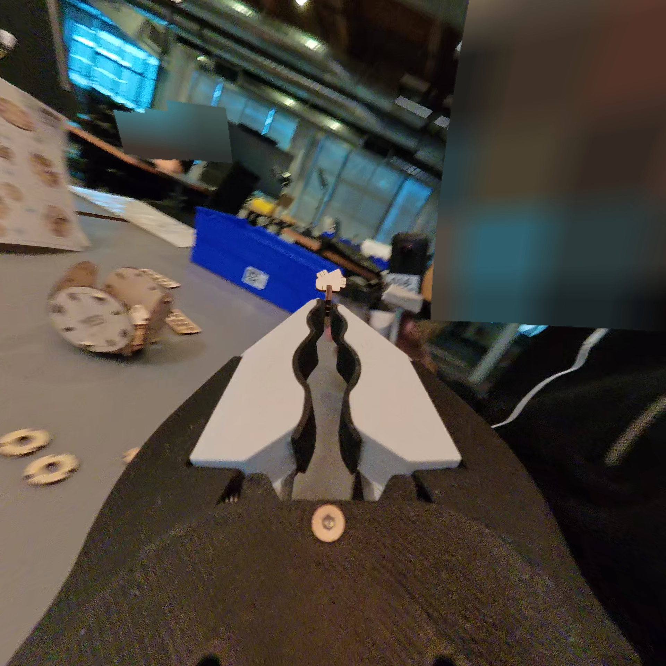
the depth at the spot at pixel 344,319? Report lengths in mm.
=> The camera sees the spot at pixel 344,319 at a depth of 119 millimeters.
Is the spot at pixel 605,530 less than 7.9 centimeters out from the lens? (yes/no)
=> no
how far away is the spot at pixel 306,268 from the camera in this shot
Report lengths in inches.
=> The camera sees the spot at pixel 306,268 at a depth of 20 inches.
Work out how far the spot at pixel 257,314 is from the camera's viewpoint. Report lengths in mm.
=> The spot at pixel 257,314 is at a depth of 469 millimeters.
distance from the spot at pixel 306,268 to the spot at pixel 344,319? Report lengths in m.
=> Straight-line distance, the spot at pixel 306,268 to the spot at pixel 344,319: 0.40 meters.
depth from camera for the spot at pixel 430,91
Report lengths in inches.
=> The distance between the lens and the spot at pixel 430,91 is 148 inches.
